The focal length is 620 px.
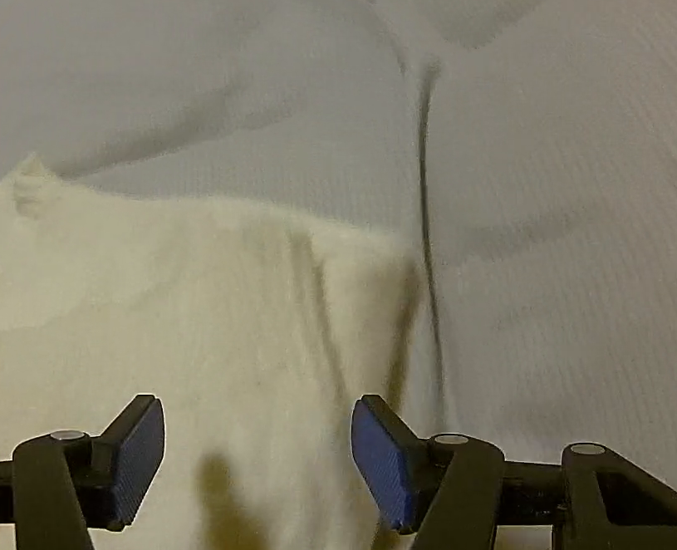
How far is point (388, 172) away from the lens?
9.71 inches

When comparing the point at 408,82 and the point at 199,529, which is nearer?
the point at 199,529

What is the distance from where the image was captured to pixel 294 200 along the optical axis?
25.7cm

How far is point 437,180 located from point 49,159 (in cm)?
22.1

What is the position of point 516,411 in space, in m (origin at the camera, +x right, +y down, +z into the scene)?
(0.056, 0.042, 0.186)

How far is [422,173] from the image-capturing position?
23.9cm

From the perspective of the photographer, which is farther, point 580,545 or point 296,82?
point 296,82

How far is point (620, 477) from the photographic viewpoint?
8.6 centimetres

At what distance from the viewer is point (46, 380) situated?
0.250 metres

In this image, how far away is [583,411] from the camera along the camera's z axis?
0.174m

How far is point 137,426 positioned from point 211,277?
0.143 m

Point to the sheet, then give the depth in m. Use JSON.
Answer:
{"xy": [588, 123], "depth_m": 0.196}

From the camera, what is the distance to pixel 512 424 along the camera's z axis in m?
0.185

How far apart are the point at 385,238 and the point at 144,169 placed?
0.135 m

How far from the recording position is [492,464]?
0.093 meters

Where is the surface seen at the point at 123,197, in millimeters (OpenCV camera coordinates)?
(-104, -38, 289)

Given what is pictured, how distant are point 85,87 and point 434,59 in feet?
0.698

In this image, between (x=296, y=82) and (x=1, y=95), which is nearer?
(x=296, y=82)
